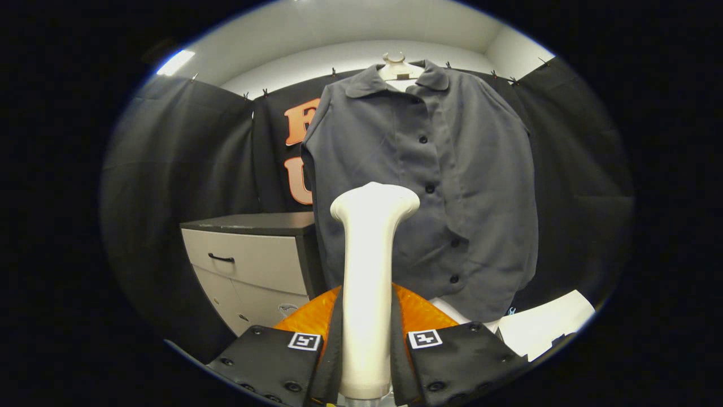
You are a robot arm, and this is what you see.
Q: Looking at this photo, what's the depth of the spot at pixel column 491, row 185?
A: 10.6 inches
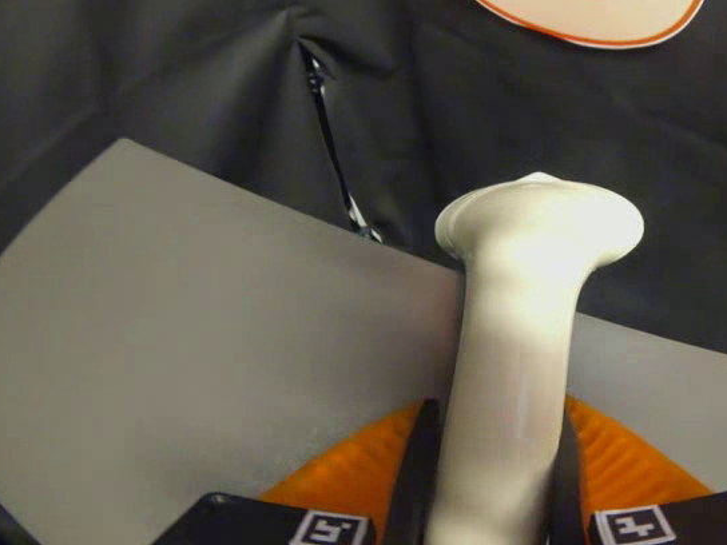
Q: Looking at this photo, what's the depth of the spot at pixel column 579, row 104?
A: 16.3 inches
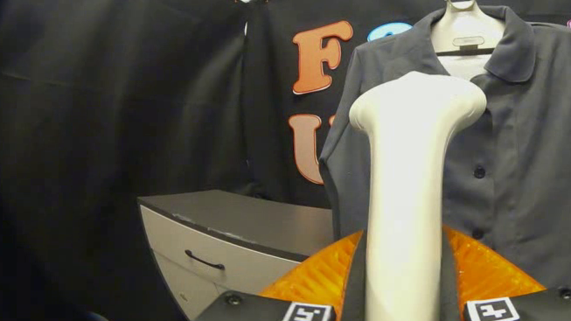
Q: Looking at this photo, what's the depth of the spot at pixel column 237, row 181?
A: 52.7 inches
